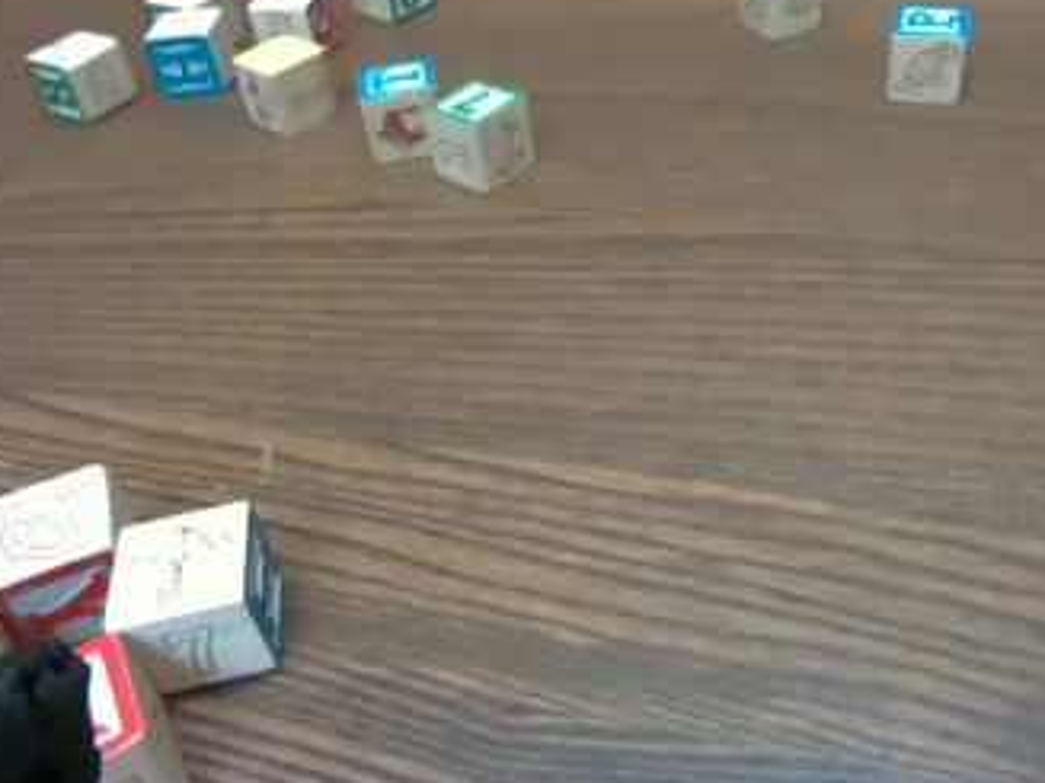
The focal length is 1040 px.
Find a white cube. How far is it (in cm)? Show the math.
Position in the image: (931, 23)
Opposite edges: (924, 100), (932, 7)
Apparent span = √((932 − 924)² + (100 − 7)²) = 93 px
Actual span ≈ 3.7 cm
Depth = focal length × actual span / apparent span = 1040 × 3.7 / 93 = 41.4 cm
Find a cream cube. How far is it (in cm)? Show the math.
Position in the image: (199, 621)
Opposite edges: (107, 618), (282, 581)
Apparent span = √((282 − 107)² + (618 − 581)²) = 179 px
Actual span ≈ 3.9 cm
Depth = focal length × actual span / apparent span = 1040 × 3.9 / 179 = 22.7 cm
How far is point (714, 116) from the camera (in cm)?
44.0
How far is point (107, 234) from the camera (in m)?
0.40
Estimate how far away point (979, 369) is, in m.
0.31
